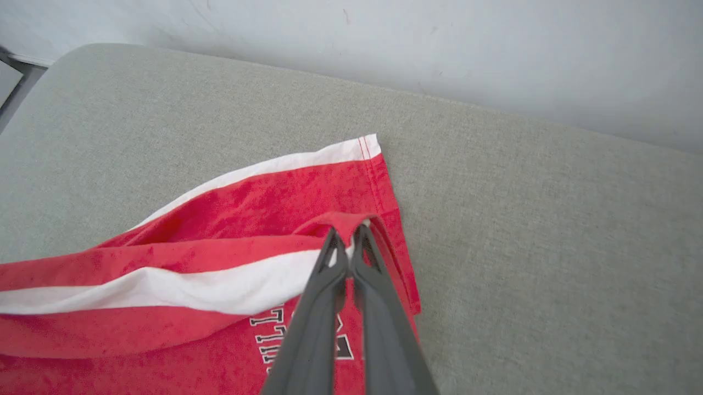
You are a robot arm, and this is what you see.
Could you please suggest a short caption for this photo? A gripper pinching red and white fabric on a grey surface.
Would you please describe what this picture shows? A dark grey gripper holds a fold of red fabric with white bands and partly hidden lettering, lying on a grey textured surface beside a pale wall.
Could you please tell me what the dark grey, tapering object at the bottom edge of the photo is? It is the gripper, with its two fingers brought together.
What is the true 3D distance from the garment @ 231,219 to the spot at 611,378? Roughly 0.279 meters
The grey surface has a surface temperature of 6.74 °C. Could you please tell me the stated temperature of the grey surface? 6.74 °C
